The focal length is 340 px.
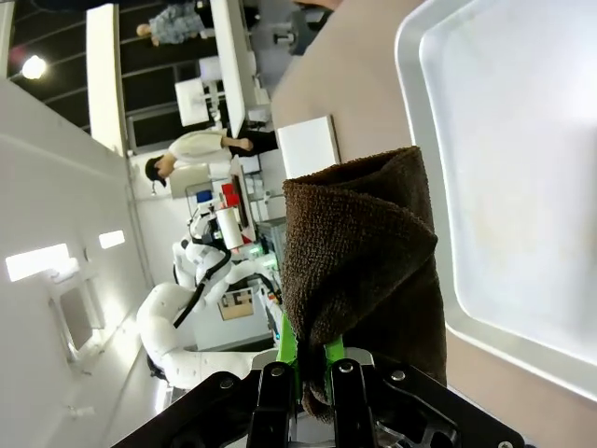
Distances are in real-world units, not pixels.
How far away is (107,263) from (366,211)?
4.163 m

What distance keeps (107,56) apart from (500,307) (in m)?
5.826

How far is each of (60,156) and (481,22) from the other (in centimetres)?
367.7

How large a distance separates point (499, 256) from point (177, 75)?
18.751 feet

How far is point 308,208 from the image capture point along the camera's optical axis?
4.66 inches

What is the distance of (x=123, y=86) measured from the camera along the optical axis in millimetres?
4731

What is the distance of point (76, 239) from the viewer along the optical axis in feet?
9.491

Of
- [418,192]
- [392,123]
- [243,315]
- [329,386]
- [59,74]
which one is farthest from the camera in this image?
[59,74]

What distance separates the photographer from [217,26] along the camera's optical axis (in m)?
1.772

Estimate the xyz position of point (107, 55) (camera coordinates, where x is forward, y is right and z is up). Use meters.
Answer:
(4.272, -3.000, 2.749)

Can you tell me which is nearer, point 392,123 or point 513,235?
point 513,235

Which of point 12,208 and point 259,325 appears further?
point 259,325

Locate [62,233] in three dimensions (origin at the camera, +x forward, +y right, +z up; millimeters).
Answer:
(2638, -2184, -32)

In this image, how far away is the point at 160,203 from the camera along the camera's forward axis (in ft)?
17.094

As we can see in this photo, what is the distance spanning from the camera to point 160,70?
483.9 cm

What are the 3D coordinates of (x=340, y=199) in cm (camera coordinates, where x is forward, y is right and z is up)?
(11.4, 1.4, 1.0)

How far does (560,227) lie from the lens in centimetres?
22.3

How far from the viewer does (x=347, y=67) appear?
1.713 ft

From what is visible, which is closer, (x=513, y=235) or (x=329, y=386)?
(x=329, y=386)

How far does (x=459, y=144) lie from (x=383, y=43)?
7.36 inches

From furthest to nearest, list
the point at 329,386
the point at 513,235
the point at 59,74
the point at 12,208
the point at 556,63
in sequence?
1. the point at 59,74
2. the point at 12,208
3. the point at 513,235
4. the point at 556,63
5. the point at 329,386

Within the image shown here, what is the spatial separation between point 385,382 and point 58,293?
3.021m

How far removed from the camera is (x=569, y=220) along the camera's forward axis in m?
0.212
